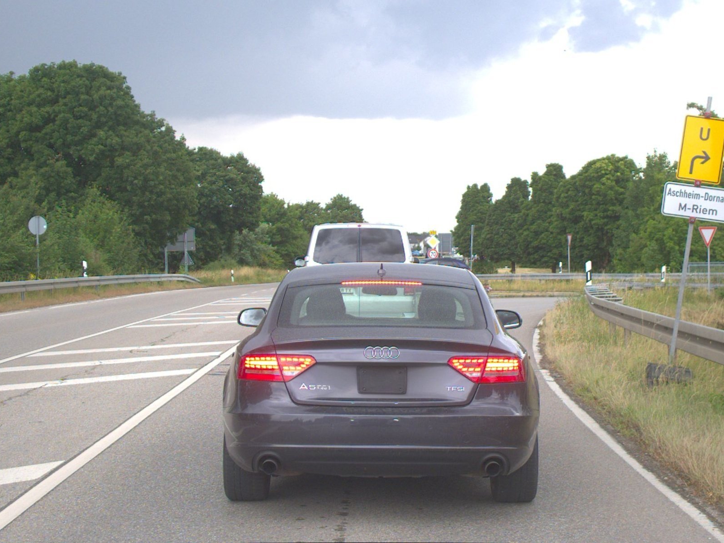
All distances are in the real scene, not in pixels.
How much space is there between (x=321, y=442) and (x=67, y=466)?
3.28m

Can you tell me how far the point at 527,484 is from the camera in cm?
841

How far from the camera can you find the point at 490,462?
26.5ft

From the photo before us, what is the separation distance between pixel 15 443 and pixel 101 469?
154cm

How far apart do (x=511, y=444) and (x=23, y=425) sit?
20.6 feet

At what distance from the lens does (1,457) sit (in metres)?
11.0

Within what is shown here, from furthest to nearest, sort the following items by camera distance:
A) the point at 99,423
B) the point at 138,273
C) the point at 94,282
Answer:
the point at 138,273, the point at 94,282, the point at 99,423

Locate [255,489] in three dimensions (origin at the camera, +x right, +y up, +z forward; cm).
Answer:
(-59, -120, 859)

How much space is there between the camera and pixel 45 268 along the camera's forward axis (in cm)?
4937

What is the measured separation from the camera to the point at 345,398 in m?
8.15

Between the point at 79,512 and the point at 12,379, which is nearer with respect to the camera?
the point at 79,512

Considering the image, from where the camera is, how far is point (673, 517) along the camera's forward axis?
8.80 m

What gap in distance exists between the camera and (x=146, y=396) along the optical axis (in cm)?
1572

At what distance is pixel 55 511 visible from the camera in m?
8.93

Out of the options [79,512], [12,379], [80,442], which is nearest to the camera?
[79,512]

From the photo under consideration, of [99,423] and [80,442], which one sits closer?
[80,442]

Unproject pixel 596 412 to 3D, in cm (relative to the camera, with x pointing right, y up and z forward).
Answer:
(219, -130, 1446)

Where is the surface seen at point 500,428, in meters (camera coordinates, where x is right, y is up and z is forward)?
(0.71, -0.80, 7.93)

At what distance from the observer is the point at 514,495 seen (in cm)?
844

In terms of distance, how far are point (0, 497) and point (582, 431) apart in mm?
5355

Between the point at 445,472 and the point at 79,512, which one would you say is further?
the point at 79,512

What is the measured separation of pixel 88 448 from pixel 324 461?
162 inches

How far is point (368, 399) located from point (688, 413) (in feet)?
15.6
